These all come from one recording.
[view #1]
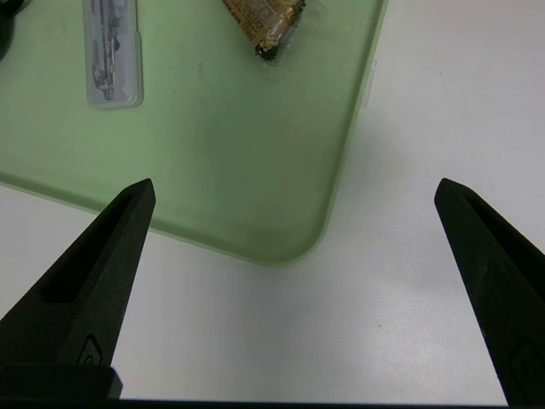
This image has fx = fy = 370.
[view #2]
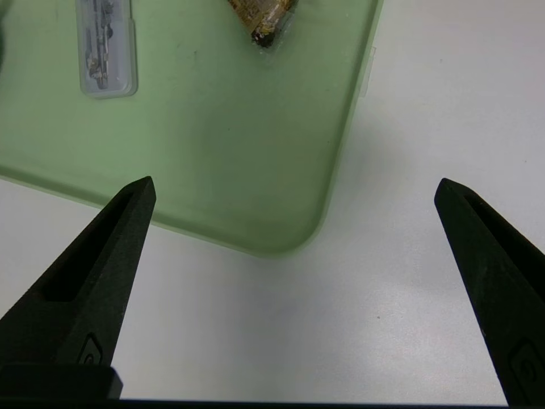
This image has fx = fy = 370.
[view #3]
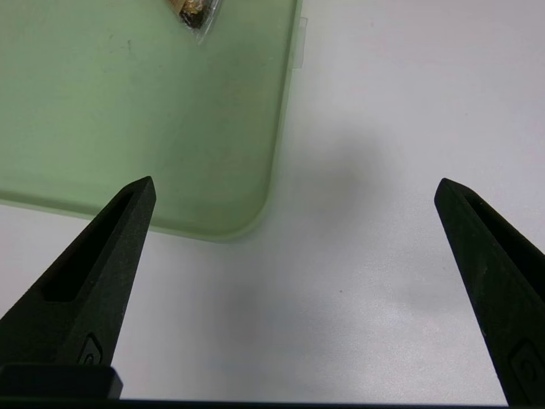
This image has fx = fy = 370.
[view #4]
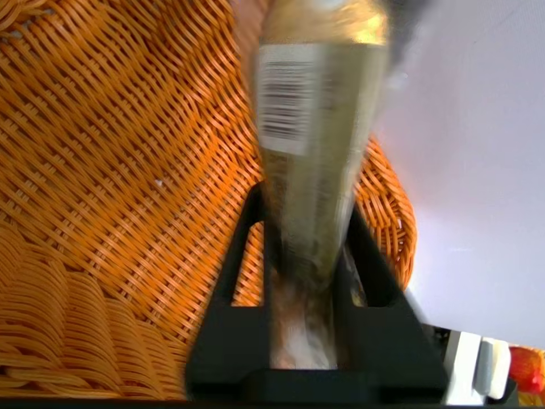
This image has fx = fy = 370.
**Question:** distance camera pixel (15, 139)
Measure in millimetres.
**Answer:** Around 159 mm

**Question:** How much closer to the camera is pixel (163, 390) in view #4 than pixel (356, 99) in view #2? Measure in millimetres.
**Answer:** 88 mm

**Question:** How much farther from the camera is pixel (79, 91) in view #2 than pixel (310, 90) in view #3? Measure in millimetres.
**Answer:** 36 mm

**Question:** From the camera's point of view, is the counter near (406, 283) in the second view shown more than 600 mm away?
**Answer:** No

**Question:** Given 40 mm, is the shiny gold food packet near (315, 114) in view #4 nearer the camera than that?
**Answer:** No

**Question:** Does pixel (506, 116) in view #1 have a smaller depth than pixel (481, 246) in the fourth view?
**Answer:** Yes

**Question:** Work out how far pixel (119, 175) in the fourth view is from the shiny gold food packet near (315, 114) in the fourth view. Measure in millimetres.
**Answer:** Around 154 mm

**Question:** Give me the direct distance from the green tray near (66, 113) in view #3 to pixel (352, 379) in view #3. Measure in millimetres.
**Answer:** Around 249 mm

